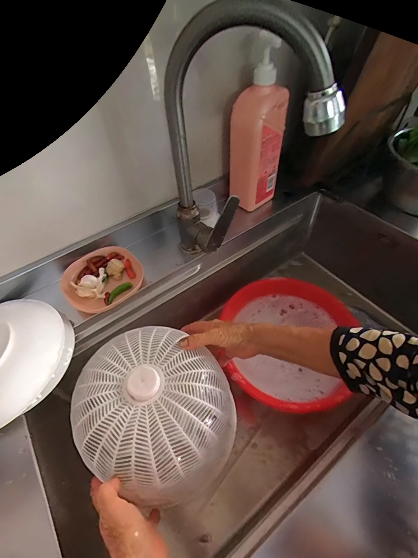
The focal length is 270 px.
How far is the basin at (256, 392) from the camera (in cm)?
55.7
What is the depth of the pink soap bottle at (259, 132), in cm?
50.4
